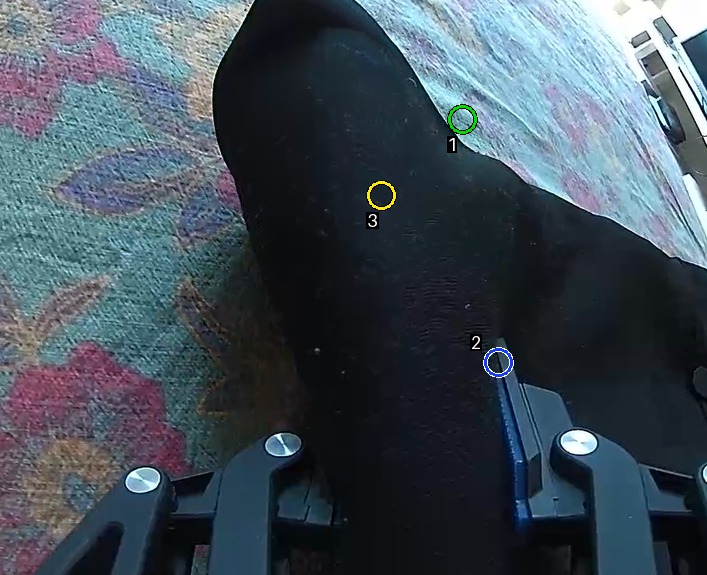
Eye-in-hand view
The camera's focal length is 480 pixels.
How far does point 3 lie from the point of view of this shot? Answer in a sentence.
It's about 9.8 centimeters away.
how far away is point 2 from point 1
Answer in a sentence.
I'd say 19.5 centimeters.
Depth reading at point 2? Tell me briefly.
Depth: 10.2 centimeters.
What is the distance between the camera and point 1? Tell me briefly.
Maybe 25.7 centimeters.
